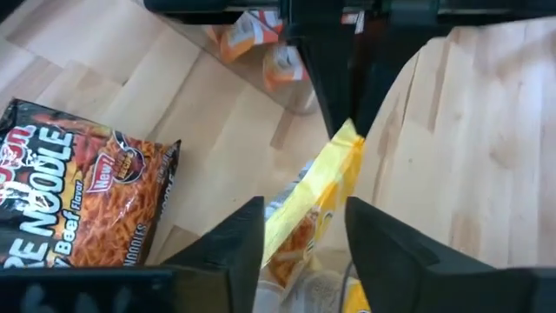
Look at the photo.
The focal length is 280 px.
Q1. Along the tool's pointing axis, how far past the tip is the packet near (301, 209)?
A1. 0.5 in

